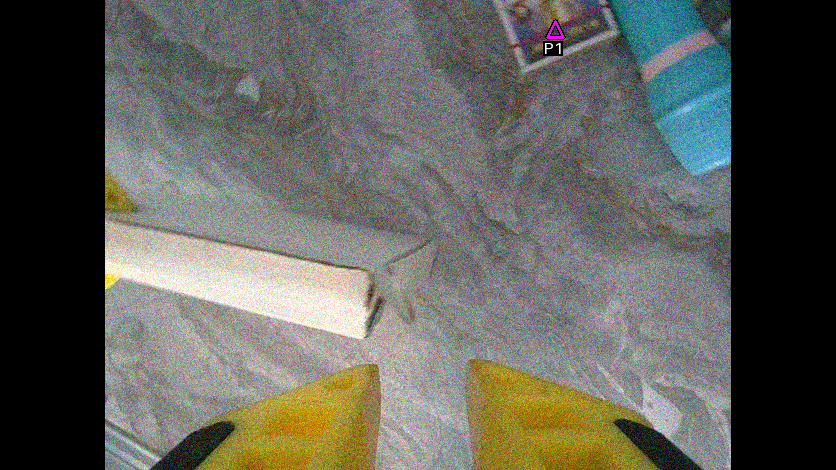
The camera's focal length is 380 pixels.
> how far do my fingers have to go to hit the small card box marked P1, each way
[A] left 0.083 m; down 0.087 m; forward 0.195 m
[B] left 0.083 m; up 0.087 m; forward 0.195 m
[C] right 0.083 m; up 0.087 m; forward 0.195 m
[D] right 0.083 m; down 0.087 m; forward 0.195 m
[C]
